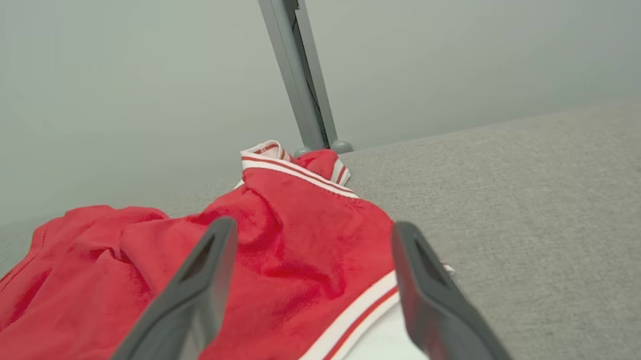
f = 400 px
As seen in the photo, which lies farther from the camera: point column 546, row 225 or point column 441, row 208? point column 441, row 208
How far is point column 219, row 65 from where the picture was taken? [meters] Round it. 0.66 m
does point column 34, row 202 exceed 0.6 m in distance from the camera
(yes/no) yes
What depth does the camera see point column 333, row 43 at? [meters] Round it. 0.63 m
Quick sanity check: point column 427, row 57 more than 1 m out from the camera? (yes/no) no
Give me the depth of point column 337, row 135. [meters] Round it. 0.71 m
